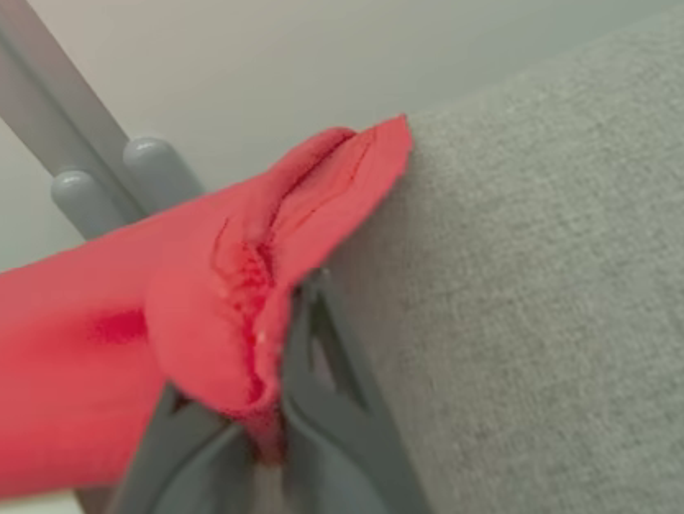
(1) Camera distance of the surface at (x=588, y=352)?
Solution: 6.7 inches
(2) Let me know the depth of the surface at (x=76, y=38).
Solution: 20.5 inches
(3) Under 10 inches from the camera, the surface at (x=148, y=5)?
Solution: no
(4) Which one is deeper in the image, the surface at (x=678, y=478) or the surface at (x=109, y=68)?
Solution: the surface at (x=109, y=68)
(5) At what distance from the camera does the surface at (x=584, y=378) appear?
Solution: 6.6 inches
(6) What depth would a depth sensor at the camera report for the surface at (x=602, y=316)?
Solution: 6.9 inches
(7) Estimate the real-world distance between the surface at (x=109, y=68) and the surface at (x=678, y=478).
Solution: 18.8 inches
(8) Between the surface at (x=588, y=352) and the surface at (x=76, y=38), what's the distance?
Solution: 17.6 inches
